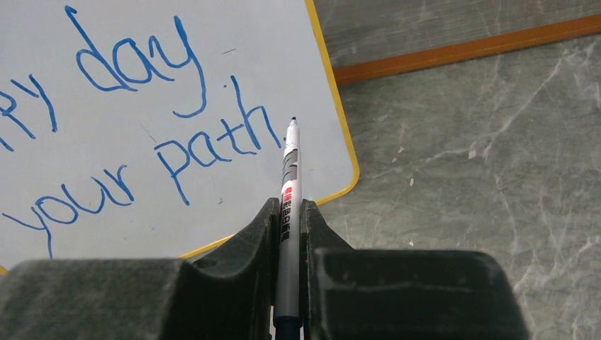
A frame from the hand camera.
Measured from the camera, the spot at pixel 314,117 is 27 centimetres away.
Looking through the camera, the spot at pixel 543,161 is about 33 centimetres away.
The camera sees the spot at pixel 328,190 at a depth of 31 centimetres.
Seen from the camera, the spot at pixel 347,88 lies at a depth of 39 centimetres.
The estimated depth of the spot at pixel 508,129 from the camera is 35 centimetres.
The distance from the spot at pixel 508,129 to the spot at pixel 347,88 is 19 centimetres.
